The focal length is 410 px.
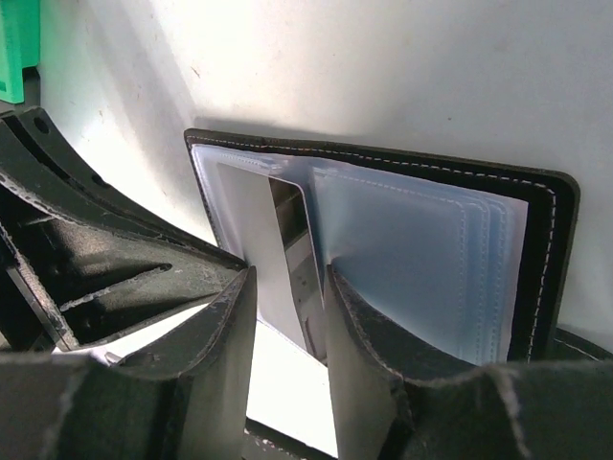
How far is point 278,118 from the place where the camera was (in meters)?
0.147

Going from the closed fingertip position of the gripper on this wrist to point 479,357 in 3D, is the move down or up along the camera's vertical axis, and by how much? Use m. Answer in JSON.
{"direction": "down", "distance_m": 0.018}

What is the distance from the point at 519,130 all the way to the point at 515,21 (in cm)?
2.2

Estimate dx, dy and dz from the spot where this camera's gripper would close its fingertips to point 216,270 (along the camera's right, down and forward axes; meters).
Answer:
(-0.033, 0.001, 0.032)

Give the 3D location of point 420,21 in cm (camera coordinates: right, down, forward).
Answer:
(2.7, -4.9, 9.7)

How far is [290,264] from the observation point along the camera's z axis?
0.159 metres

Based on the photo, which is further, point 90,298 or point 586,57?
point 90,298

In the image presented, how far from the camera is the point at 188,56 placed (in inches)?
6.81

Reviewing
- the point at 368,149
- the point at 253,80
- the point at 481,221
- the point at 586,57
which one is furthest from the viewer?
the point at 253,80

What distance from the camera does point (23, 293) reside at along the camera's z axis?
16.3 cm

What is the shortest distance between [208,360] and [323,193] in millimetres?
77

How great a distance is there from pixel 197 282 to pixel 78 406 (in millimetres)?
156

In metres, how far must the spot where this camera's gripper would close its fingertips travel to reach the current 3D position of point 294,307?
0.023

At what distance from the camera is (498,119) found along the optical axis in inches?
3.66

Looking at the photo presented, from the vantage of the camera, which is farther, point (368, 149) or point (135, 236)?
point (135, 236)

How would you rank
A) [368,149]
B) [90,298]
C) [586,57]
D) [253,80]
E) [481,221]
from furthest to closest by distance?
1. [90,298]
2. [253,80]
3. [368,149]
4. [481,221]
5. [586,57]

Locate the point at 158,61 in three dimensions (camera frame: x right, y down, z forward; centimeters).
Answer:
(-7.1, -8.0, 19.4)

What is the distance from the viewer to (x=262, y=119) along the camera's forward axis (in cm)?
15.3

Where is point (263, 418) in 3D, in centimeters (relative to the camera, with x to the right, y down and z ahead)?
(-3.0, 13.1, 28.7)

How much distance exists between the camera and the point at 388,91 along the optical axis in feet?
0.362

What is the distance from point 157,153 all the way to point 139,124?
0.022 metres

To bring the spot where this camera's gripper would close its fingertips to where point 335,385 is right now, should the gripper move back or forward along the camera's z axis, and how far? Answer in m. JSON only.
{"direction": "back", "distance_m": 0.039}

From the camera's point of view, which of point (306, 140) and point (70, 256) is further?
point (70, 256)

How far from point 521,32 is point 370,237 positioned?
65 millimetres

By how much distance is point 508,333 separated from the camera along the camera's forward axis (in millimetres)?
105

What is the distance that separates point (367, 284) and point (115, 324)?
0.119 meters

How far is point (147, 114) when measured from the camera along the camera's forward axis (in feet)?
0.742
